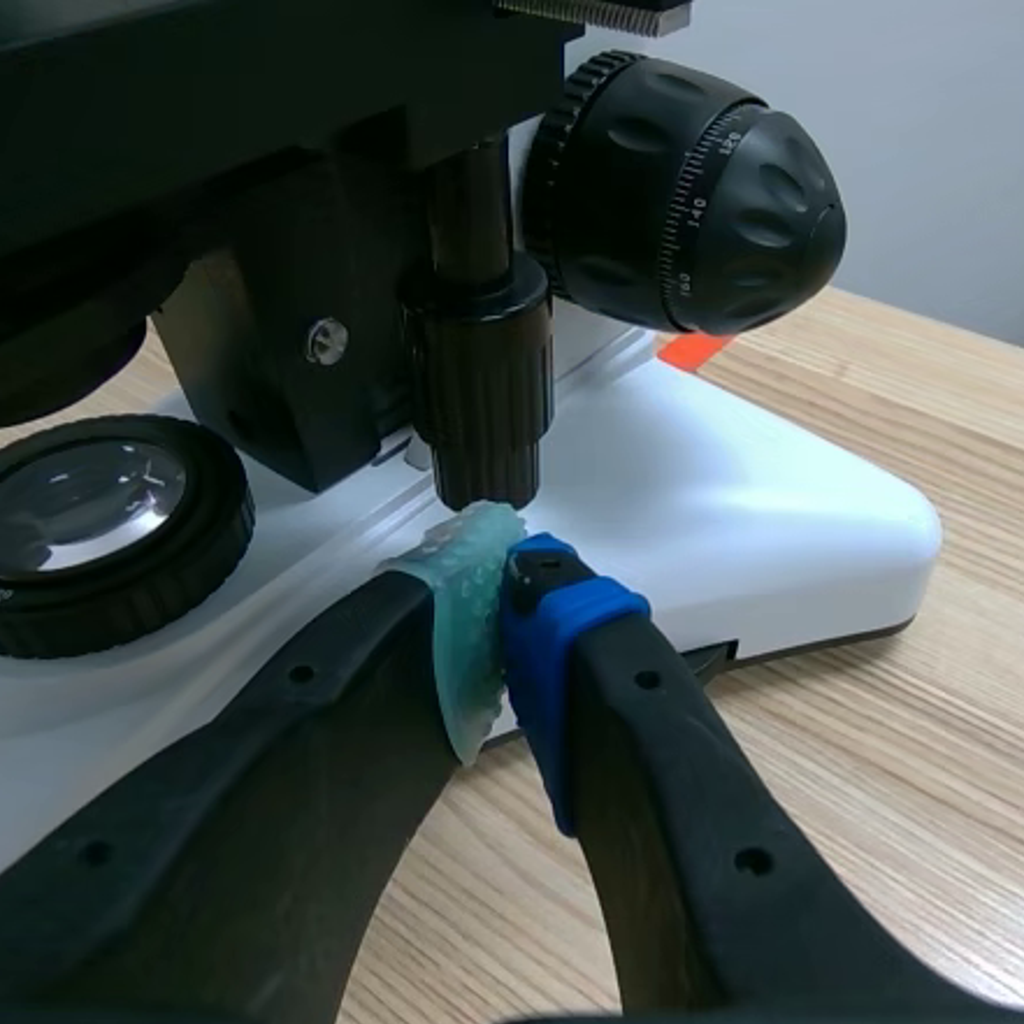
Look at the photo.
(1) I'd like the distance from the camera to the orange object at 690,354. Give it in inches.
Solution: 15.2 inches
